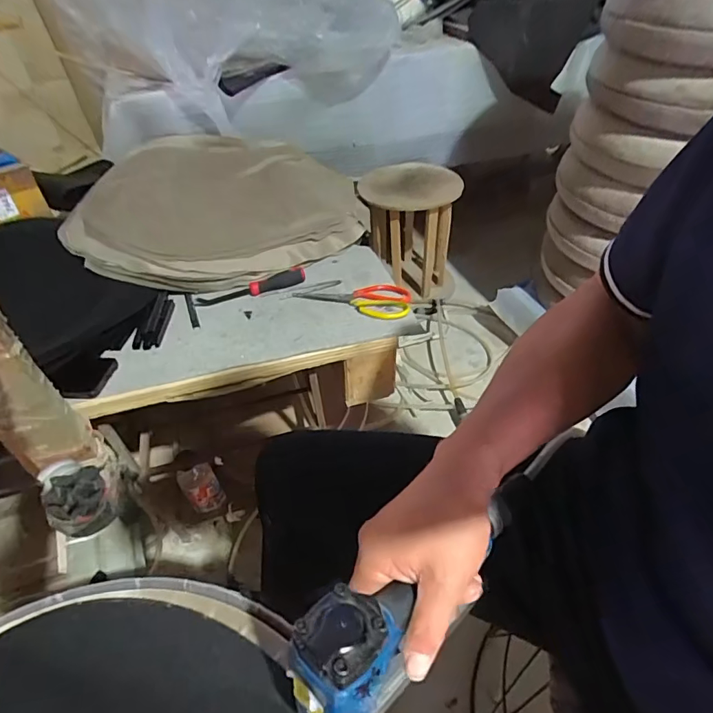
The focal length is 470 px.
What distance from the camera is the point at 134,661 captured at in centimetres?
36.3

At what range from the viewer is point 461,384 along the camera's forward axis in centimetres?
127.1

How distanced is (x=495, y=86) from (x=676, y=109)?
657mm

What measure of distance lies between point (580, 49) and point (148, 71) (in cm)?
125.2

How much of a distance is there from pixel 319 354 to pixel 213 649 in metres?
0.42

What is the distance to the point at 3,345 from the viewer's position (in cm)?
48.6

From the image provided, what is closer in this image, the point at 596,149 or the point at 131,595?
the point at 131,595

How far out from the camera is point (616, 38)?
2.682 feet

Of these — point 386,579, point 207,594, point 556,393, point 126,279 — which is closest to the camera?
point 386,579

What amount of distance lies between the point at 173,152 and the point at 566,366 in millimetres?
1216

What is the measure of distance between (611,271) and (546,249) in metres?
0.94

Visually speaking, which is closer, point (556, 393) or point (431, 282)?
point (556, 393)

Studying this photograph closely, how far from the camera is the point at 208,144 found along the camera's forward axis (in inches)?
50.75

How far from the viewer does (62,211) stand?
44.06 inches

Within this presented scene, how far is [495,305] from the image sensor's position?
134.2 cm

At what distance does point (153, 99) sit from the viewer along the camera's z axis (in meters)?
1.31

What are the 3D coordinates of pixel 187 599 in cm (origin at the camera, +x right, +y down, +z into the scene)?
(-14.8, 21.2, 40.9)

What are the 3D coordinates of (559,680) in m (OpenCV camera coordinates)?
(0.204, 0.327, 0.472)

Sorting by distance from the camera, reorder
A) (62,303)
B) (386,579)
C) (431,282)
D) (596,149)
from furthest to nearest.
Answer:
(431,282)
(62,303)
(596,149)
(386,579)

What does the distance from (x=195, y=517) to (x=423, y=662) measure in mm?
819

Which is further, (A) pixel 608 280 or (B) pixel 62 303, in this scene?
(B) pixel 62 303

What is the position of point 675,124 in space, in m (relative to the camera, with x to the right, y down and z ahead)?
(0.563, -0.409, 0.827)

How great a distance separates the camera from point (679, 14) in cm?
72.4
